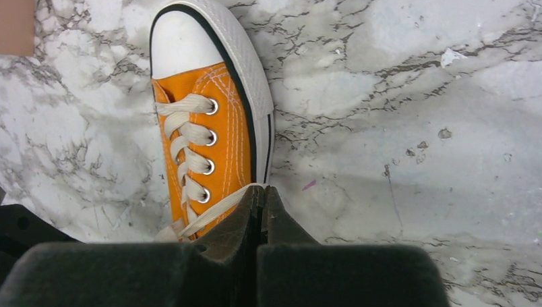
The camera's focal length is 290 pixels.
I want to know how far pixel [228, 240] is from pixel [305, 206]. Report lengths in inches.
The estimated distance from pixel [305, 206] to pixel [228, 240] is 4.8 inches.

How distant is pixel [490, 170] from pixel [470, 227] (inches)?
The distance separating pixel [470, 227] and pixel [490, 170] is roughly 1.3 inches.

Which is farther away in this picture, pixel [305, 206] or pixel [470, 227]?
Between pixel [470, 227] and pixel [305, 206], the one that lies farther from the camera is pixel [305, 206].

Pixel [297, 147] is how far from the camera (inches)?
Relative to the camera, pixel [297, 147] sits at a depth of 7.5 inches.

